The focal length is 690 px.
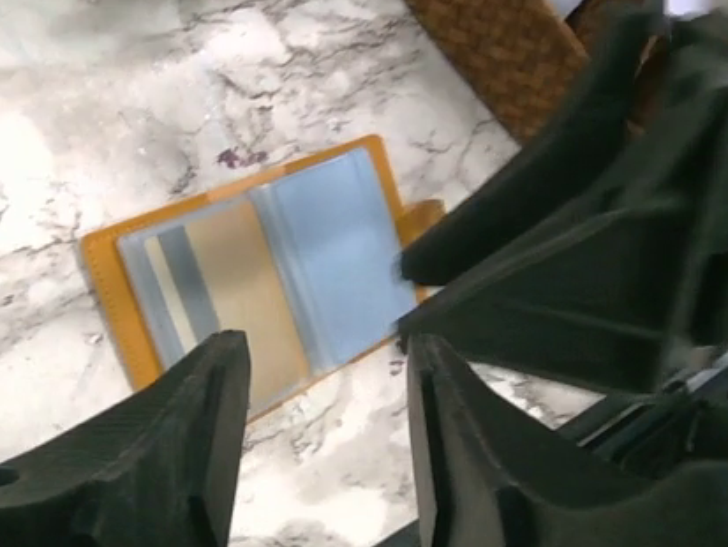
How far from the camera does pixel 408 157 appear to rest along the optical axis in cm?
37.3

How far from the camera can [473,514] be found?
6.9 cm

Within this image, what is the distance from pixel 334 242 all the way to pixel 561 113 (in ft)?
0.448

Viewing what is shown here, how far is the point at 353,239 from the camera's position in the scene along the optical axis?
33.9cm

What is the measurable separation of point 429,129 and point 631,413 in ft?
0.860

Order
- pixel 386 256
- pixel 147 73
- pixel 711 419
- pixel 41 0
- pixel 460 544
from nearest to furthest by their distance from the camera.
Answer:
pixel 460 544 → pixel 41 0 → pixel 147 73 → pixel 386 256 → pixel 711 419

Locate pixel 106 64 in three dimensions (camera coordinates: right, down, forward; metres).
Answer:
(-0.106, -0.086, 0.281)

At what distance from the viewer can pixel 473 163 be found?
1.320 ft

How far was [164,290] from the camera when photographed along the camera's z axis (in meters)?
0.282

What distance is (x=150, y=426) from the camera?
9.1 centimetres

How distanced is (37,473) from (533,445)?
0.057 meters

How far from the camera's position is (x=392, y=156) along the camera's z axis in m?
0.368

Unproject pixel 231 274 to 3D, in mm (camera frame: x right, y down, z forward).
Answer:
(-57, 0, 301)

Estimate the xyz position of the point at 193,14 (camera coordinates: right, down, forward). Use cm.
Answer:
(-7.6, -11.4, 30.2)

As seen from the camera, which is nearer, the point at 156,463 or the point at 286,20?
the point at 156,463

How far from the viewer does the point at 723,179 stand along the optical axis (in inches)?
6.62

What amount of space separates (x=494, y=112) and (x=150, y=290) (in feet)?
0.755

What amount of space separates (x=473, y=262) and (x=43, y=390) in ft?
0.565

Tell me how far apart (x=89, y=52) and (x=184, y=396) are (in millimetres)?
221

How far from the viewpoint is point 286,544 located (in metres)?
0.330

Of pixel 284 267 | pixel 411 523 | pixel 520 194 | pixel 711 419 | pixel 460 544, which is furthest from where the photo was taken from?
pixel 711 419

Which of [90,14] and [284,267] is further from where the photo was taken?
[284,267]

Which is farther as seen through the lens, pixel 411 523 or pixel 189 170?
pixel 411 523
